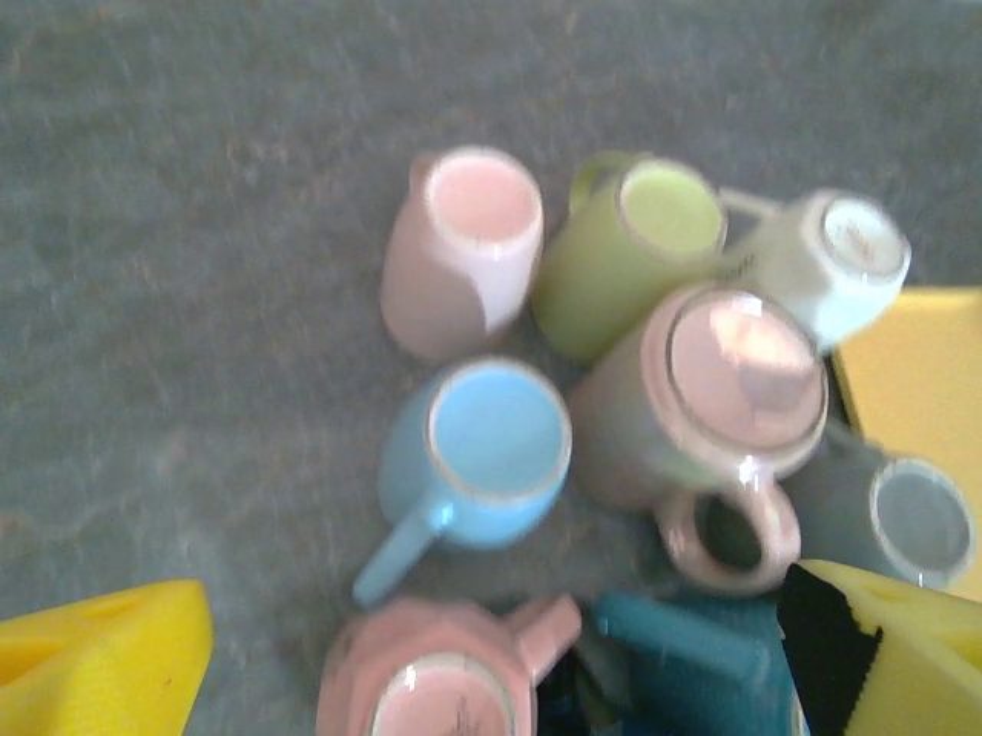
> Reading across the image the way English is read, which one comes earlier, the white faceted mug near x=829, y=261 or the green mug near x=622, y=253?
the green mug
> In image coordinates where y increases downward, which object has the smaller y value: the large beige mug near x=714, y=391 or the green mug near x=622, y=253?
the green mug
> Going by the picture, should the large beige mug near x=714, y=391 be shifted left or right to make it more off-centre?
right
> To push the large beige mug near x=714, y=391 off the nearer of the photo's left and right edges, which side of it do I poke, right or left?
left
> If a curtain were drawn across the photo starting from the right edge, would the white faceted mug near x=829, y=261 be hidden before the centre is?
yes
